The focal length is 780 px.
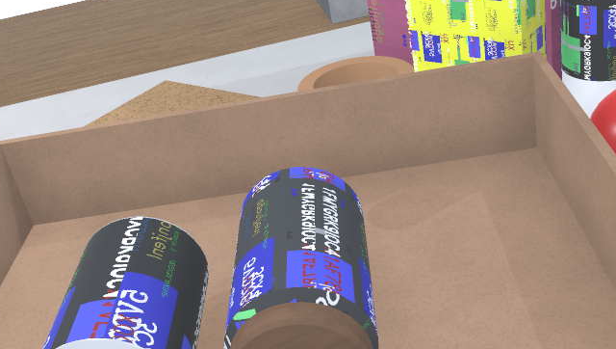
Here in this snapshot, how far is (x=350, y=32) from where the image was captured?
33.85 inches

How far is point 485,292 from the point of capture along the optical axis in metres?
0.446

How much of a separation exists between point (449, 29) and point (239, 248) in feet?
0.892

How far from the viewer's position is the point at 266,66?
2.682 ft

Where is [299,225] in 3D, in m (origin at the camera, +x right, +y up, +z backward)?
(-0.004, -0.026, -0.403)

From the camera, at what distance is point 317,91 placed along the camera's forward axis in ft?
1.810

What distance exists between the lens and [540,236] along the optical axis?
481 millimetres

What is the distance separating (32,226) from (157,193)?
0.338 feet

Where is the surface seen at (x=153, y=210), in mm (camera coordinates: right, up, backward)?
(-117, -27, -592)

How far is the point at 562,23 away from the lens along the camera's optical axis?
0.571m

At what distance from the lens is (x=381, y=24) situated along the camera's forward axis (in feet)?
2.448

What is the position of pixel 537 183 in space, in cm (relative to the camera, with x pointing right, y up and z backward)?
(15.6, -0.6, -53.2)

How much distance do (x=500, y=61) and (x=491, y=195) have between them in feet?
0.306

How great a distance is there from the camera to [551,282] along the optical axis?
0.443 meters

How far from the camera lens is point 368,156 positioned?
57.6 cm
